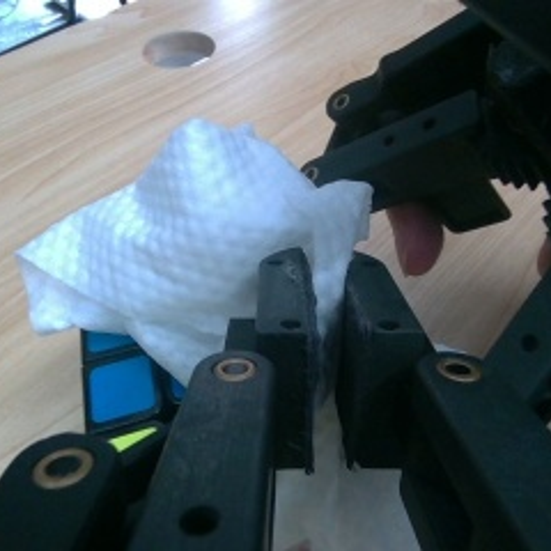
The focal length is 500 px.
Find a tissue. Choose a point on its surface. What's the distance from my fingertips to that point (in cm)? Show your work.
Where the fingertips would meet: pixel (316, 304), depth ≈ 11.2 cm
Tissue: pixel (141, 269), depth ≈ 10.1 cm
Ahead = object depth - fingertip depth = 10.1 - 11.2 = -1.1 cm
Right of the fingertips ≈ -3.7 cm
Down from the fingertips ≈ -0.8 cm
Straight-line distance = √(ahead² + right² + down²) = √((-1.1)² + (-3.7)² + (-0.8)²) = 3.9 cm
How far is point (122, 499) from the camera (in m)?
0.058
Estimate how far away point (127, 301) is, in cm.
10.2
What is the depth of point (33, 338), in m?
0.200
